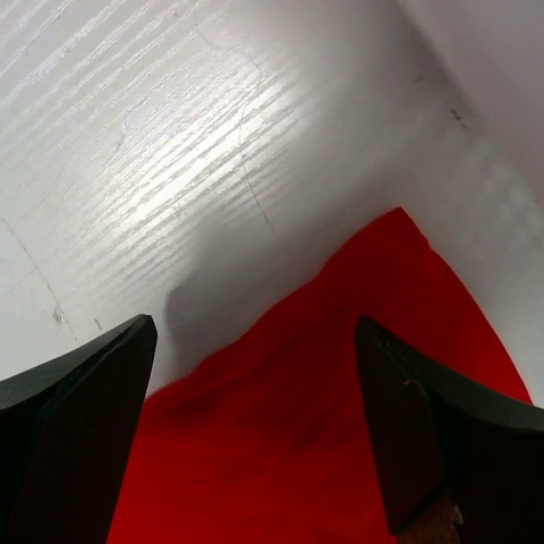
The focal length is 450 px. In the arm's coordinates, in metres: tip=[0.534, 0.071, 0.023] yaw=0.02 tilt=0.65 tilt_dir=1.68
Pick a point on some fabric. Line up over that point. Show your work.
Fabric: pixel (252, 452)
Spot straight below the gripper: (258, 317)
Error right in the picture ≈ -0.002 m
Error up in the picture ≈ -0.056 m
Picture right, in the arm's axes = (cos(yaw), sin(yaw)) = (cos(0.02), sin(0.02)) = (1.000, 0.020)
Picture up, in the arm's axes = (-sin(yaw), cos(yaw)) = (-0.020, 1.000)
Move = error right × picture right + error up × picture up = -0.002 × (1.000, 0.020) + (-0.056) × (-0.020, 1.000) = (-0.001, -0.056) m
Target = tip + move = (0.534, 0.071) + (-0.001, -0.056) = (0.533, 0.015) m
Distance to move = √((-0.001)² + (-0.056)²) = 0.056 m
Lined up to begin with (within 0.02 m)? 0.056 ≥ 0.02, so no
